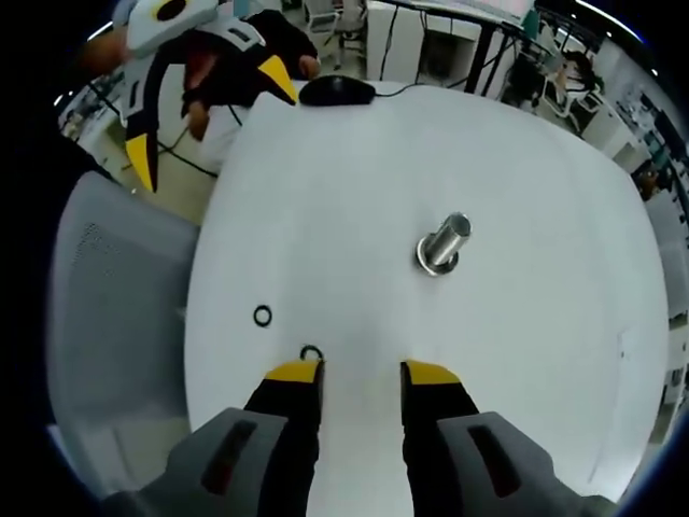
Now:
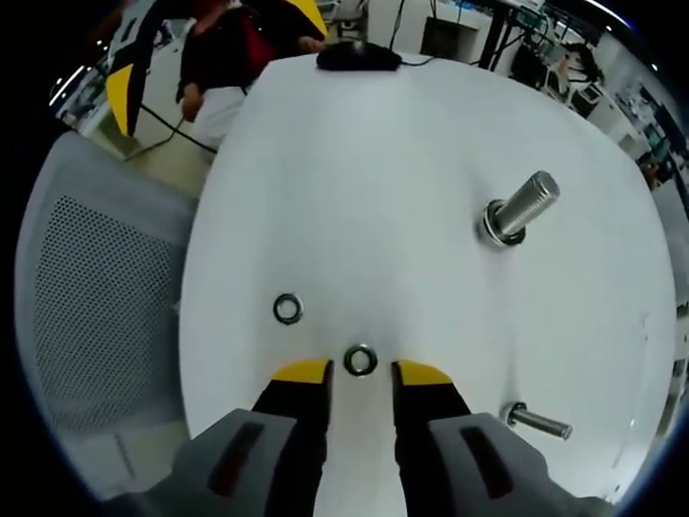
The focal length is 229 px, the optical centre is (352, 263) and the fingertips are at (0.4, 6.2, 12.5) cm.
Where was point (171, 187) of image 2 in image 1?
[178, 216]
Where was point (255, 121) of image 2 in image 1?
[248, 155]
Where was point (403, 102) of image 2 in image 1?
[374, 135]
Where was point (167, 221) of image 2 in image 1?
[174, 244]
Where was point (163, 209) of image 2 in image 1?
[170, 235]
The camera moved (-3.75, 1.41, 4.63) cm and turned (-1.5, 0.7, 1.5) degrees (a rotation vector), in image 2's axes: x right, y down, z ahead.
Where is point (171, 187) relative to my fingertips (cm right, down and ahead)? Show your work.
In image 1: (178, 216)
Lens distortion: too large to triangulate
Estimated depth: about 14.6 cm
Right of the camera: about -15.9 cm
Down from the camera: about -6.7 cm
Offset = (right, down, depth) - fingertips = (-15.9, -6.7, 14.6) - (0.4, 6.2, 12.5) = (-16.3, -12.9, 2.1) cm
Would the fingertips close on that exact spot? no
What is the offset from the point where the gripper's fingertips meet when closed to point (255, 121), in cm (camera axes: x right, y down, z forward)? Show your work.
In image 1: (248, 155)
Lens distortion: too large to triangulate
Estimated depth: about 18.9 cm
Right of the camera: about -10.1 cm
Down from the camera: about -14.9 cm
Offset = (right, down, depth) - fingertips = (-10.1, -14.9, 18.9) - (0.4, 6.2, 12.5) = (-10.5, -21.1, 6.4) cm
Would the fingertips close on that exact spot? no
